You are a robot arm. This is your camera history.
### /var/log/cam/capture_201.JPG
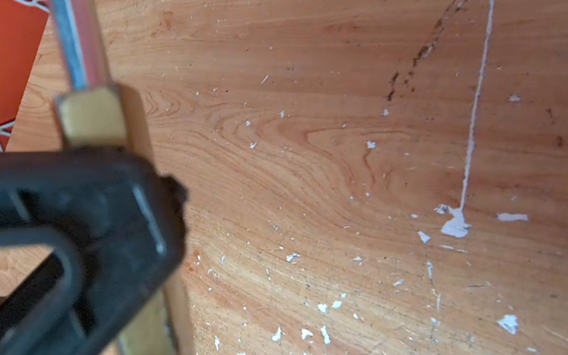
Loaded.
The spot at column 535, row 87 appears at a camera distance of 22.1cm.
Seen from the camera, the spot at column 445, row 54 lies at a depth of 24.3cm.
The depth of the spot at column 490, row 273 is 20.6cm.
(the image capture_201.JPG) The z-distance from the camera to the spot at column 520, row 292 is 20.0cm.
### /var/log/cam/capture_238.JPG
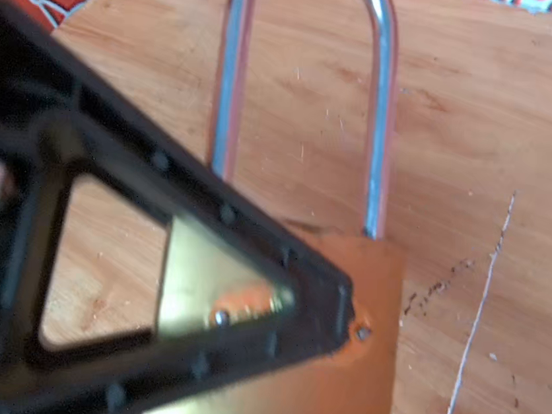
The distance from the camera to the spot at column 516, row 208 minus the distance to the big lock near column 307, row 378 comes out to 21.7cm.
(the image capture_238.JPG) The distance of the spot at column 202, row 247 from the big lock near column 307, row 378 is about 3.5cm.
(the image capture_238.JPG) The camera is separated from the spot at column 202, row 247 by 8.9cm.
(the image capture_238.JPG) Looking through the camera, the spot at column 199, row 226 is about 8.3cm away.
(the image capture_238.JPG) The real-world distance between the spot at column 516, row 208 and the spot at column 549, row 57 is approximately 15.2cm.
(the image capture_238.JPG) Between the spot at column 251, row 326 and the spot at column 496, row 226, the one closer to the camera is the spot at column 251, row 326.
